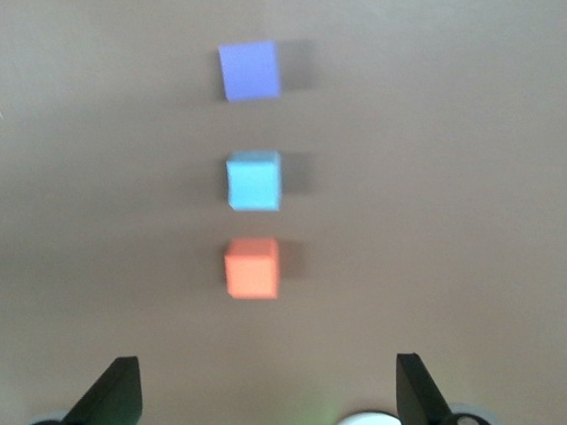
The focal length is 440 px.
[request] Is it a move to the right to line the TCP up with the blue block at column 251, row 71?
a: No b: Yes
[reply] a
[request] How far forward until the jaws are level with the blue block at column 251, row 71?
a: 35.4cm b: 59.7cm
[reply] a
[request] Which way is the orange block at column 251, row 258 from the gripper, left or right?
a: left b: right
[reply] a
